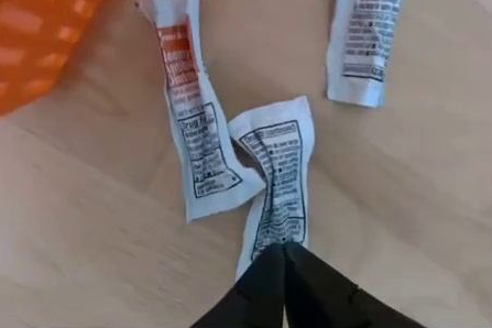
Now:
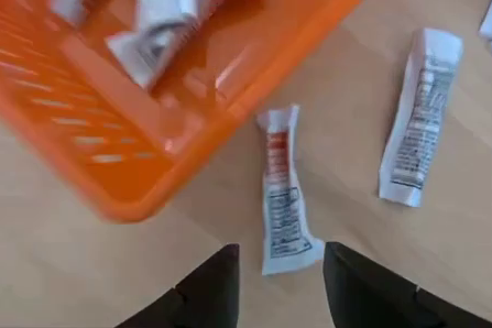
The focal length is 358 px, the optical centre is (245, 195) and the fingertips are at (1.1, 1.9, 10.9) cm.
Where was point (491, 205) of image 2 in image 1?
[480, 89]
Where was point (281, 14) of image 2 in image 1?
out of view
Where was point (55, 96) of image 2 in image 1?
out of view
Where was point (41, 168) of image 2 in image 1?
out of view
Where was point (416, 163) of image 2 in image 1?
[373, 43]
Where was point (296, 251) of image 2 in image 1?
[225, 187]
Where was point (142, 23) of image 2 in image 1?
out of view
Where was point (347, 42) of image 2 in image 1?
out of view
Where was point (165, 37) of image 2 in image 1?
out of view
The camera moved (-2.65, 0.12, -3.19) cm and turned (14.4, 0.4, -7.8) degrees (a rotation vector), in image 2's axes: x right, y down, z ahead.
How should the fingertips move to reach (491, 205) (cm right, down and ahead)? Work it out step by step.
Same point in image 1: (480, 89)
Lens distortion: small
Corrected for the turn = (480, 89) rotated by (-14.4, -0.4, 7.8) degrees = (475, 213)
Disparity in x = 475 − 491 = -16 px
Pixels from centre = 475 − 245 = 230 px
Depth = (focal length × move right − pixels from centre × move ahead) / disparity = (358 × (-2.65) − 230 × (-3.19)) / (-16) = (-948.7 − (-733.7)) / (-16) = -215 / (-16) = 13.4 cm
Right of the camera = (x − centre x) × depth / focal length = (491 − 245) × 13.4 / 358 = 9.2 cm
Down from the camera = (y − centre y) × depth / focal length = (205 − 195) × 13.4 / 358 = 0.4 cm
From the fingertips = (right, down, depth) − fingertips = (9.2, 0.4, 13.4) − (1.1, 1.9, 10.9) = (8.1, -1.5, 2.5) cm
Between the fingers? no
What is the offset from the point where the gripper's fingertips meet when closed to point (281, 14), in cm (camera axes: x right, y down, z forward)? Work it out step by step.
Same point in image 1: out of view, so can't triangulate
Depth ≈ 13.0 cm
Right of the camera = (x − centre x) × depth / focal length = (281 − 245) × 13.0 / 358 = 1.3 cm
Down from the camera = (y − centre y) × depth / focal length = (14 − 195) × 13.0 / 358 = -6.6 cm
From the fingertips = (right, down, depth) − fingertips = (1.3, -6.6, 13.0) − (1.1, 1.9, 10.9) = (0.2, -8.5, 2.1) cm
Between the fingers? no
